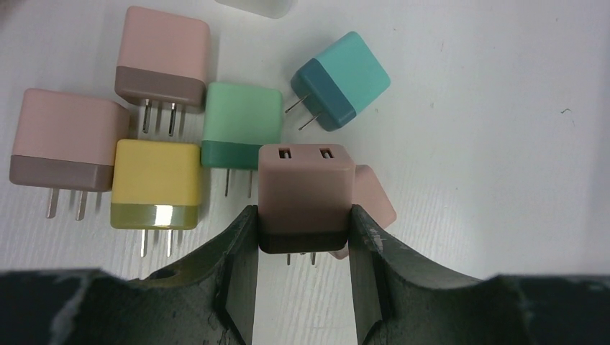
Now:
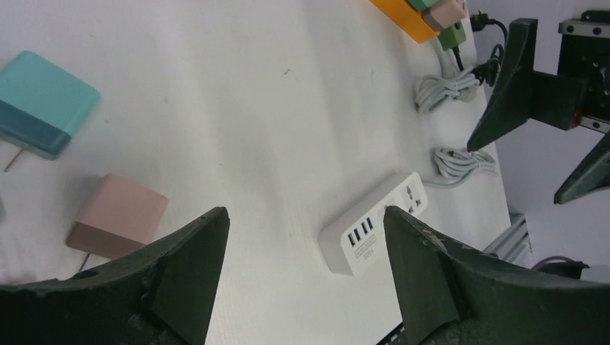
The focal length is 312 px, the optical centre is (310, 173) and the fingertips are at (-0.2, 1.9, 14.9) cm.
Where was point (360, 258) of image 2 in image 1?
out of view
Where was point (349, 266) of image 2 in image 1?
out of view
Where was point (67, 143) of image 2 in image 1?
[349, 120]
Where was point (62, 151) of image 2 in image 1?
[342, 126]
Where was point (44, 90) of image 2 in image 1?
[355, 68]
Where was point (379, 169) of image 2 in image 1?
out of view
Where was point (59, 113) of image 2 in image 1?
[357, 92]
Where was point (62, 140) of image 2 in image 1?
[348, 117]
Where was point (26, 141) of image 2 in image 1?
[326, 110]
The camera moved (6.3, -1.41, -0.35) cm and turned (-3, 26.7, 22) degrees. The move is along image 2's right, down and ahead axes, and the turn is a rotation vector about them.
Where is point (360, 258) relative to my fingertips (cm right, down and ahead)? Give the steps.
Match in image 1: out of view, so can't triangulate
Depth by eye ≈ 29.9 cm
Right of the camera = (x - centre x) · depth / focal length = (360 - 310) · 29.9 / 312 = 4.8 cm
Down from the camera = (y - centre y) · depth / focal length = (258 - 173) · 29.9 / 312 = 8.1 cm
From the fingertips = (right, down, depth) - fingertips = (4.8, 8.1, 29.9) - (-0.2, 1.9, 14.9) = (5.0, 6.2, 15.0) cm
Is that point where the fingertips would close? no
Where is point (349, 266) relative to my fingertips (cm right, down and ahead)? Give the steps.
Match in image 1: out of view, so can't triangulate
Depth by eye ≈ 29.1 cm
Right of the camera = (x - centre x) · depth / focal length = (349 - 310) · 29.1 / 312 = 3.6 cm
Down from the camera = (y - centre y) · depth / focal length = (266 - 173) · 29.1 / 312 = 8.7 cm
From the fingertips = (right, down, depth) - fingertips = (3.6, 8.7, 29.1) - (-0.2, 1.9, 14.9) = (3.8, 6.8, 14.2) cm
Is that point where the fingertips would close? no
